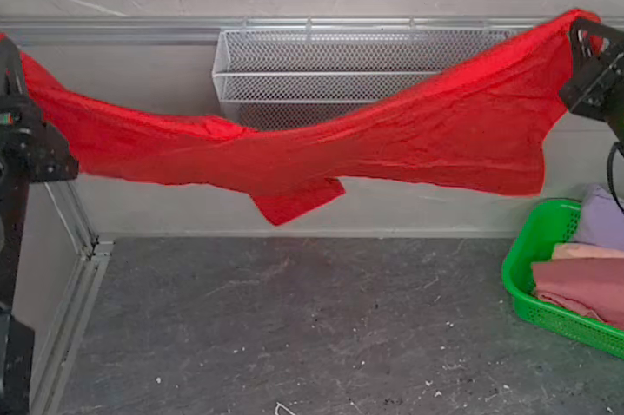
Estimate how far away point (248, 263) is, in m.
1.193
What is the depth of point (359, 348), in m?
1.065
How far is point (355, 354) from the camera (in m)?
1.064
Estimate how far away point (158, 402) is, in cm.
101.3
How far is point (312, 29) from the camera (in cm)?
91.0
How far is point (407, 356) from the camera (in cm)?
106.3
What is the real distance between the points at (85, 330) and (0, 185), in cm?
74.8
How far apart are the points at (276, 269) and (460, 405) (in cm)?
42.3
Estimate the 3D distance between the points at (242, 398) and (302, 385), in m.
0.096
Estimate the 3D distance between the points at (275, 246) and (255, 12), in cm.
43.8
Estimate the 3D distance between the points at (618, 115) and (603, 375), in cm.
61.1
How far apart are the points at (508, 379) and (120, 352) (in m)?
0.653
